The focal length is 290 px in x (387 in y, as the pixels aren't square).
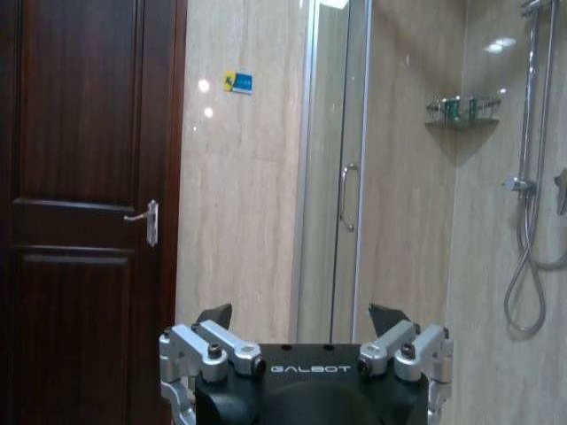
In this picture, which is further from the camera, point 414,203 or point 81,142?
point 414,203

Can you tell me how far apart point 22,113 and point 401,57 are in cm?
168.2

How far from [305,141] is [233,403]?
1.215 m

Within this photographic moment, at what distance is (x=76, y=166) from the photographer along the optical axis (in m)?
1.152

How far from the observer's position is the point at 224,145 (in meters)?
1.210

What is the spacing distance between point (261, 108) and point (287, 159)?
203mm

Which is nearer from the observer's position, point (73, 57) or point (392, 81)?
point (73, 57)

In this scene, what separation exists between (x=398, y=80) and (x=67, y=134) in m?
1.509

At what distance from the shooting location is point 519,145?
1235mm

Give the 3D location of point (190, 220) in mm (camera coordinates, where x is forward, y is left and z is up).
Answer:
(1180, 397, -21)

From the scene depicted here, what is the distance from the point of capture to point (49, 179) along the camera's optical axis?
3.703 feet

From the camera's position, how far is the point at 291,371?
0.418ft

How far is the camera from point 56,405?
3.789 feet

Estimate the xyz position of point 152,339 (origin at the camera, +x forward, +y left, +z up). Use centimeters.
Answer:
(123.2, 58.5, -41.3)

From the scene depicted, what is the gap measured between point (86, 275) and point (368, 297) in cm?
127.3

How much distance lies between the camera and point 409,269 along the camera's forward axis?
1.469 metres

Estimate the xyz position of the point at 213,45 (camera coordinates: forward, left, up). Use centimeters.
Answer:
(119.4, 30.9, 53.4)

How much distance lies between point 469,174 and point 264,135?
107.4 cm

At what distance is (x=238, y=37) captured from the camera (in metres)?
1.220

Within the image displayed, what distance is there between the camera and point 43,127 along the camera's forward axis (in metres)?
1.120
